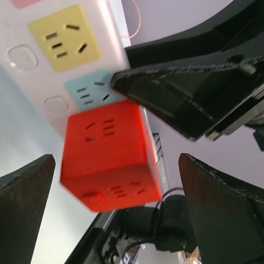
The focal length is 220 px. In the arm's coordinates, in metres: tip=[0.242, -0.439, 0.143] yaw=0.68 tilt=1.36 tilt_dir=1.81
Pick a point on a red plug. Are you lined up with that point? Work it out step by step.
Red plug: at (106, 156)
Where the gripper would land if it went straight down: (115, 159)
Gap right in the picture ≈ -0.004 m
Gap up in the picture ≈ 0.001 m
Picture right, in the arm's axes = (cos(yaw), sin(yaw)) = (cos(0.68), sin(0.68)) = (0.778, 0.629)
Picture up, in the arm's axes = (-sin(yaw), cos(yaw)) = (-0.629, 0.778)
Move = gap right × picture right + gap up × picture up = -0.004 × (0.778, 0.629) + 0.001 × (-0.629, 0.778) = (-0.004, -0.002) m
New position = tip + move = (0.242, -0.439) + (-0.004, -0.002) = (0.238, -0.441) m
Length of the move = √((-0.004)² + (-0.002)²) = 0.004 m
Lined up (within 0.02 m)? 0.004 < 0.02, so yes
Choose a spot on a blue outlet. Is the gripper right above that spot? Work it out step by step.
Blue outlet: at (86, 93)
Where the gripper would land if it went straight down: (115, 159)
Gap right in the picture ≈ -0.003 m
Gap up in the picture ≈ 0.052 m
Picture right, in the arm's axes = (cos(yaw), sin(yaw)) = (cos(0.68), sin(0.68)) = (0.778, 0.629)
Picture up, in the arm's axes = (-sin(yaw), cos(yaw)) = (-0.629, 0.778)
Move = gap right × picture right + gap up × picture up = -0.003 × (0.778, 0.629) + 0.052 × (-0.629, 0.778) = (-0.035, 0.039) m
New position = tip + move = (0.242, -0.439) + (-0.035, 0.039) = (0.207, -0.400) m
Length of the move = √((-0.035)² + 0.039²) = 0.052 m
Lined up (within 0.02 m)? 0.052 ≥ 0.02, so no
